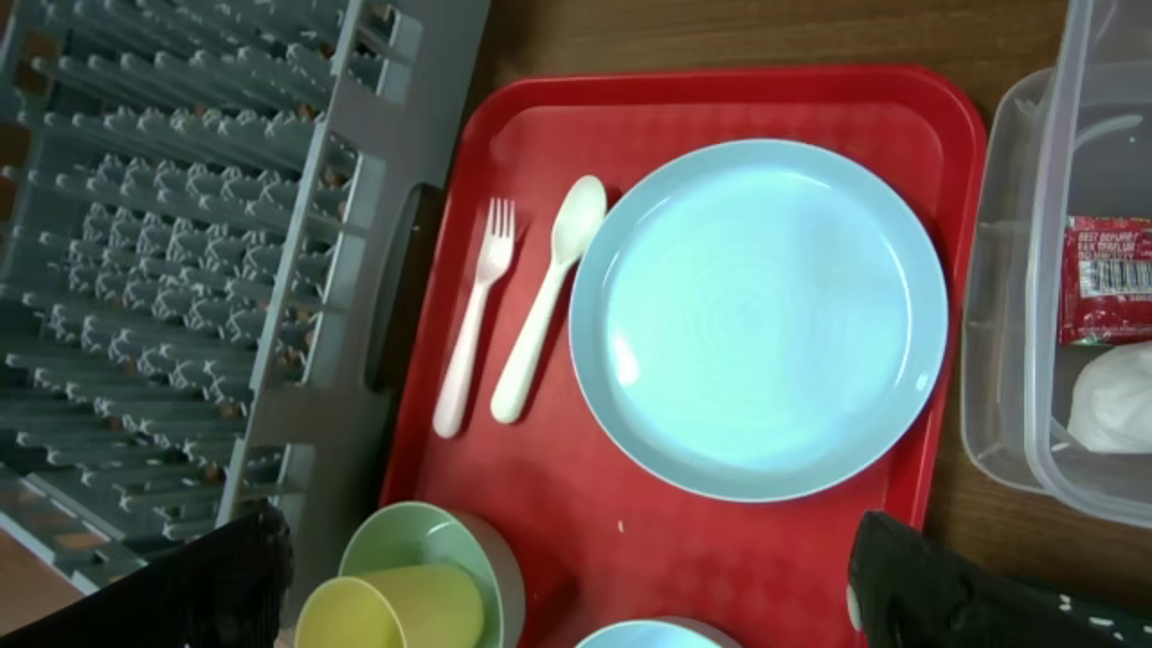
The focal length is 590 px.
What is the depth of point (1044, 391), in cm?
17.4
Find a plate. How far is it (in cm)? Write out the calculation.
Pixel: (758, 317)
Edges: (571, 321), (945, 321)
Apparent size = 945 - 571 = 374 px
Physical size ~ 18.3 cm
Depth = focal length * physical size / apparent size = 590 * 18.3 / 374 = 28.9 cm
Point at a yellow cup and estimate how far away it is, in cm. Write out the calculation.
Pixel: (409, 605)
Edges: (305, 606), (481, 606)
Apparent size = 481 - 305 = 176 px
Physical size ~ 9.5 cm
Depth = focal length * physical size / apparent size = 590 * 9.5 / 176 = 31.8 cm
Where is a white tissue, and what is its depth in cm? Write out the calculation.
Pixel: (1109, 425)
Edges: (1109, 351), (1109, 452)
Apparent size = 452 - 351 = 101 px
Physical size ~ 3.9 cm
Depth = focal length * physical size / apparent size = 590 * 3.9 / 101 = 22.8 cm
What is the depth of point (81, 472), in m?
0.49
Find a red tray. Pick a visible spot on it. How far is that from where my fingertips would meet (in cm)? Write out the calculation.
Where the fingertips would meet: pixel (569, 536), depth ~ 9.5 cm
Red tray: pixel (634, 549), depth ~ 31.9 cm
Forward = object depth - fingertip depth = 31.9 - 9.5 = 22.4 cm
Right of the fingertips ~ 3.5 cm
Down from the fingertips ~ 9.0 cm
Total distance = sqrt(forward**2 + right**2 + down**2) = sqrt(22.4**2 + 3.5**2 + 9.0**2) = 24.4 cm
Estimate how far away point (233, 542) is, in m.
0.08
